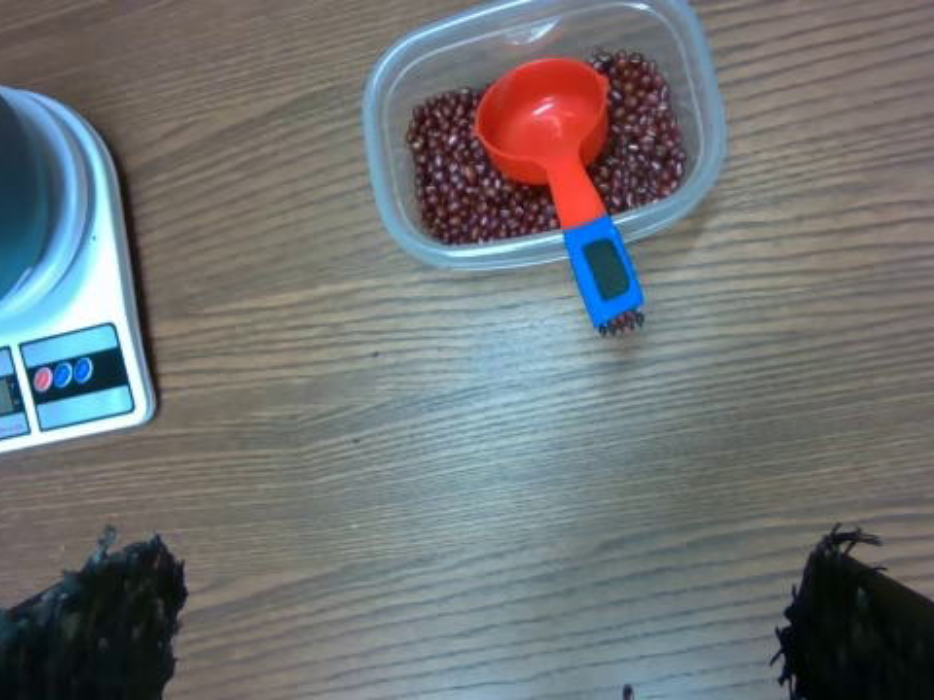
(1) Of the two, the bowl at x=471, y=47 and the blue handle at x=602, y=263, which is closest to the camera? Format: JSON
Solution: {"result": "blue handle"}
